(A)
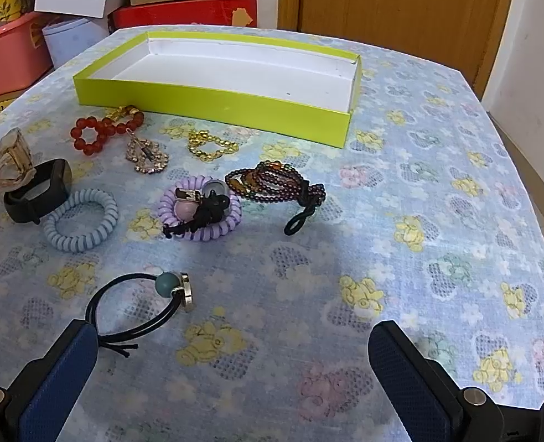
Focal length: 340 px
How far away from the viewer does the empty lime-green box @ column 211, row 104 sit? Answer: About 0.274 m.
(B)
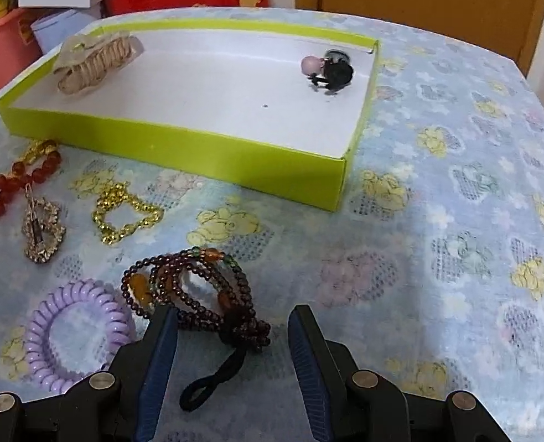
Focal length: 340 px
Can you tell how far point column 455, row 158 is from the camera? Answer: About 0.189 m.
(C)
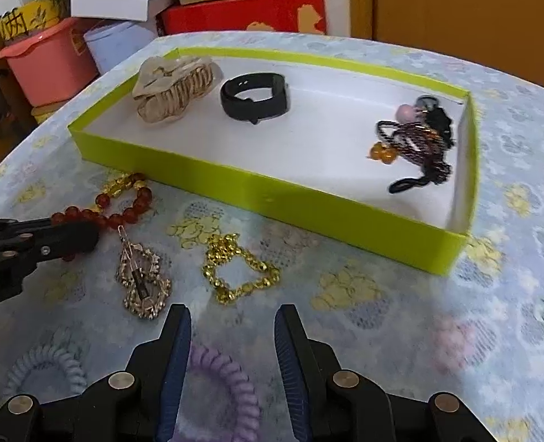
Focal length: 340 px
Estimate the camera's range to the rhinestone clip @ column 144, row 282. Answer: About 0.164 m.
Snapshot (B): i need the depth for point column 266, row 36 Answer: About 0.251 m.
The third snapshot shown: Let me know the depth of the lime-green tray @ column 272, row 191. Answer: About 0.171 m.
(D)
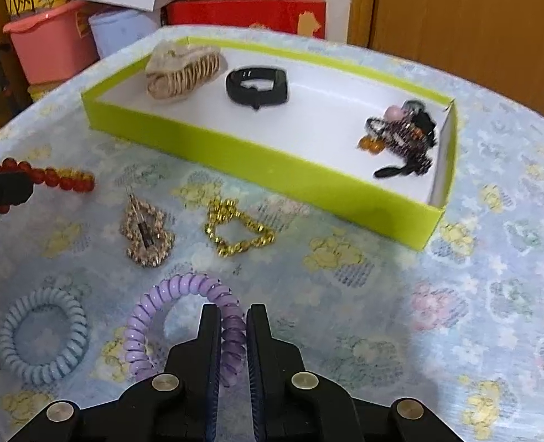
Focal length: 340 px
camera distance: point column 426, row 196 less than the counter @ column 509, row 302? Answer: No.
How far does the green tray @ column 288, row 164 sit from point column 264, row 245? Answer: About 0.047 m.
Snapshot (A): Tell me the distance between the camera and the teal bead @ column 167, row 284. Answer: About 0.166 m.
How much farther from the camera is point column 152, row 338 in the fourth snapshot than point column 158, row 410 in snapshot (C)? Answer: 0.077 m.
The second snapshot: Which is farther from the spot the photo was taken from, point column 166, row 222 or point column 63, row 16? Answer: Point column 63, row 16.
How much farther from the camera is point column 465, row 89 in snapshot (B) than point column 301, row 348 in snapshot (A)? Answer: 0.086 m.
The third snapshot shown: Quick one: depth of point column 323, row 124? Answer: About 0.244 m.
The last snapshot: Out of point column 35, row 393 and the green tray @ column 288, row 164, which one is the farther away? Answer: The green tray @ column 288, row 164.
